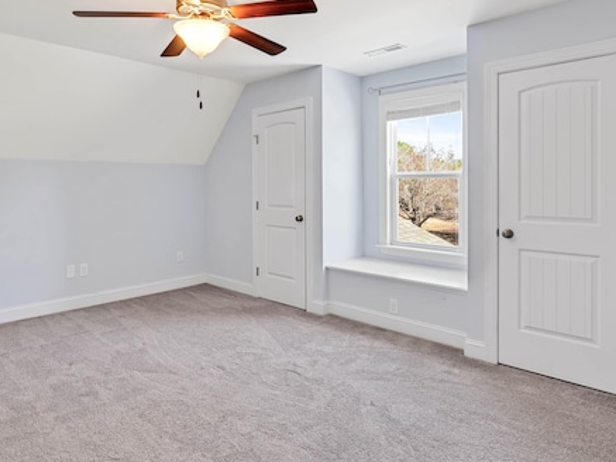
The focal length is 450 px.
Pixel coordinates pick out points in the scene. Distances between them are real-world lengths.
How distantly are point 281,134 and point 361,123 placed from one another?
846 mm

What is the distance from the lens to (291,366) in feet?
10.5

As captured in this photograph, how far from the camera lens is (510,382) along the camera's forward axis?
3.01 metres

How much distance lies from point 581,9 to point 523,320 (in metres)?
2.01

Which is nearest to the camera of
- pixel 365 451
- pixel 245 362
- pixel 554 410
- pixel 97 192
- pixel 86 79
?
pixel 365 451

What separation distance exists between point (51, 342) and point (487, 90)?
386 cm

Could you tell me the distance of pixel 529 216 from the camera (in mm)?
3094

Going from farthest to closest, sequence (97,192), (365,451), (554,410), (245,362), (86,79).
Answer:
(97,192) > (86,79) > (245,362) > (554,410) > (365,451)

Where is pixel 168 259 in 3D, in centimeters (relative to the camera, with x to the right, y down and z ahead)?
(-170, 35, 537)

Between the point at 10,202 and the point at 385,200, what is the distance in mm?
3649

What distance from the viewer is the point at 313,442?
2.29 meters

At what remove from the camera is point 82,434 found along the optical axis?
230cm

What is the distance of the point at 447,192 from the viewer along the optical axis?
4.23m

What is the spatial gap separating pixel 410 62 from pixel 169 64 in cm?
228

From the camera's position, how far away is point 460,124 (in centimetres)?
408

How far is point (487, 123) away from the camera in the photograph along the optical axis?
319cm

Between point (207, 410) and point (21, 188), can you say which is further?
point (21, 188)

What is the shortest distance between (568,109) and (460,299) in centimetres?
152

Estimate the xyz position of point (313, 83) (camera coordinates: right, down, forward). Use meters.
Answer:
(0.05, -1.44, 4.30)

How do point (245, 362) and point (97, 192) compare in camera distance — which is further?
point (97, 192)

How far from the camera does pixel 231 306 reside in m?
4.69

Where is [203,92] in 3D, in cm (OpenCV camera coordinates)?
(-115, -153, 476)

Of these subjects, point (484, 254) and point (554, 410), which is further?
point (484, 254)
